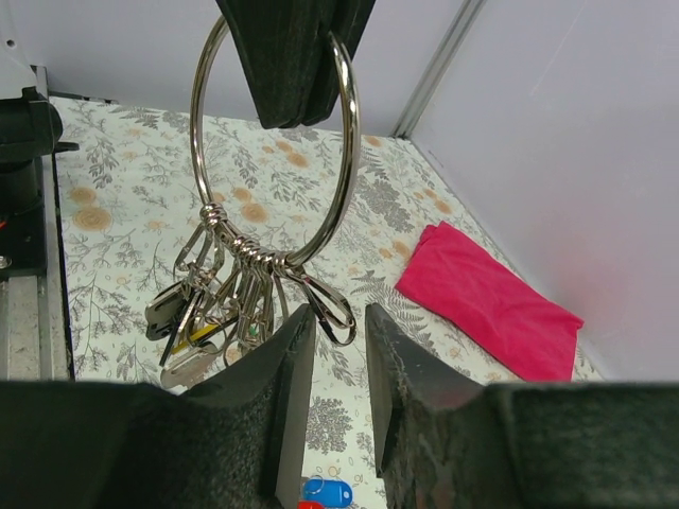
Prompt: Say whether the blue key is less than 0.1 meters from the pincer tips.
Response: no

